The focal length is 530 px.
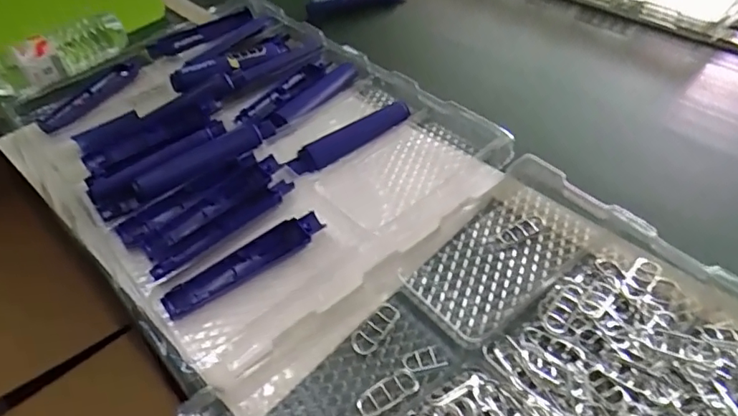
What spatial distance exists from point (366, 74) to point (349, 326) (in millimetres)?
394

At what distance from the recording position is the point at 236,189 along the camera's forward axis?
0.58 metres

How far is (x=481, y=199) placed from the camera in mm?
548

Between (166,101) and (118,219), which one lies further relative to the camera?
(166,101)

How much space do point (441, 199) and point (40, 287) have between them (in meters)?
0.59

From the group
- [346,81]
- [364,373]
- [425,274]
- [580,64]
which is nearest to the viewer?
[364,373]

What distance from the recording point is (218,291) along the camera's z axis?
500 millimetres

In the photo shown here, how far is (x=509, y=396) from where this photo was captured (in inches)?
15.81

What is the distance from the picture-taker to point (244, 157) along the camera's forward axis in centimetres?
60.0

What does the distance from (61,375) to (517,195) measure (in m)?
0.59

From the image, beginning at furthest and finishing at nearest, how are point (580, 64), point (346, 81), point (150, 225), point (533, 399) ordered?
point (580, 64), point (346, 81), point (150, 225), point (533, 399)

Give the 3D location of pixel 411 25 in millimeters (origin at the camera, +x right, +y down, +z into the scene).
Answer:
(80, -344, 991)

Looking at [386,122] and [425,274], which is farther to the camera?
[386,122]

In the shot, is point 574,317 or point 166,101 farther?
point 166,101

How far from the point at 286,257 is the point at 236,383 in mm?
137

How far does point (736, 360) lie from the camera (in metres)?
0.42

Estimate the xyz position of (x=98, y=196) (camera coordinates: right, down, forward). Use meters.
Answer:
(-0.298, -0.012, 0.580)

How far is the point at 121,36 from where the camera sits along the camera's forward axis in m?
0.81

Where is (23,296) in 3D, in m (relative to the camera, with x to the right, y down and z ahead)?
(-0.497, 0.127, 0.755)

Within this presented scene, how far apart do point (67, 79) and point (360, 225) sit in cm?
52.7

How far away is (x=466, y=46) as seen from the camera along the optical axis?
1015 mm

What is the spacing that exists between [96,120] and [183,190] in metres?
0.27

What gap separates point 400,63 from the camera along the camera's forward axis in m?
1.02
